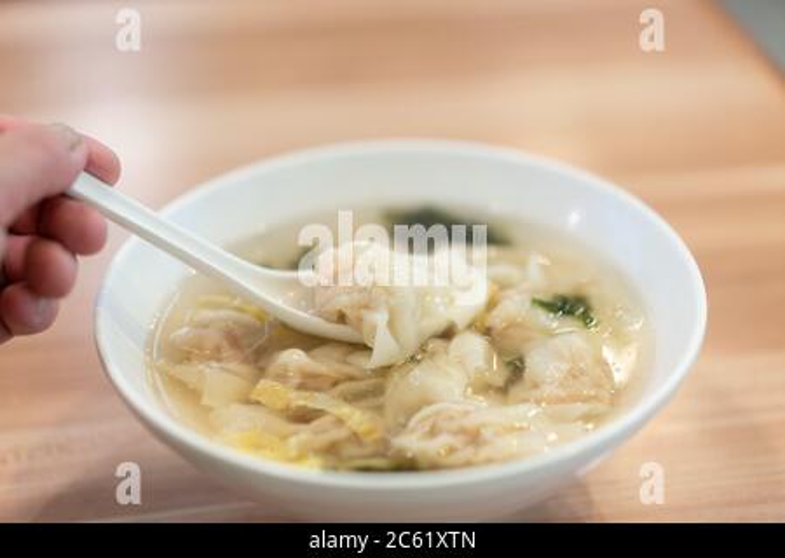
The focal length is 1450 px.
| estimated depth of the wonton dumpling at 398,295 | 0.435 m |
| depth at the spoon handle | 0.437 m |
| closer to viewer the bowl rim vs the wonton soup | the bowl rim |
